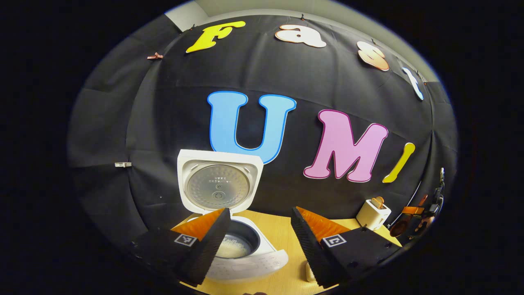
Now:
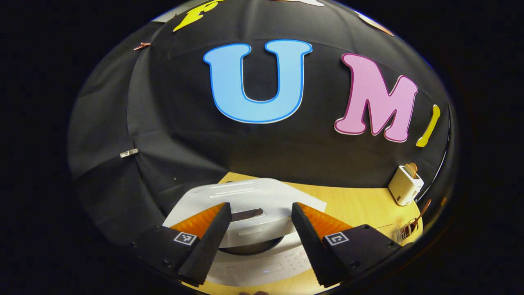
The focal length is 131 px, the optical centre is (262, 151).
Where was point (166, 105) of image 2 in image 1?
[166, 131]
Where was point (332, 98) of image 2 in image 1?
[304, 149]
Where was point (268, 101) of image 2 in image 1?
[253, 149]
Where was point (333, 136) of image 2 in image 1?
[302, 179]
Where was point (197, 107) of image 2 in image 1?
[194, 142]
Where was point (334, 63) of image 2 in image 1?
[312, 118]
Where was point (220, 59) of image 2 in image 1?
[221, 104]
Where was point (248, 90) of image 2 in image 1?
[239, 138]
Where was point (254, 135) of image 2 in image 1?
hidden
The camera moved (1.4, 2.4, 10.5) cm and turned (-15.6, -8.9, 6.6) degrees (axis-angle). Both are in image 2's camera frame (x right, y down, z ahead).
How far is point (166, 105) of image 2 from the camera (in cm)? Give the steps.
Same point in image 1: (166, 131)
Lens distortion: too large to triangulate
Estimated depth ≈ 42.9 cm
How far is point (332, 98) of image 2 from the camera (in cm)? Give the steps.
Same point in image 1: (304, 149)
Lens distortion: too large to triangulate
Estimated depth ≈ 30.7 cm
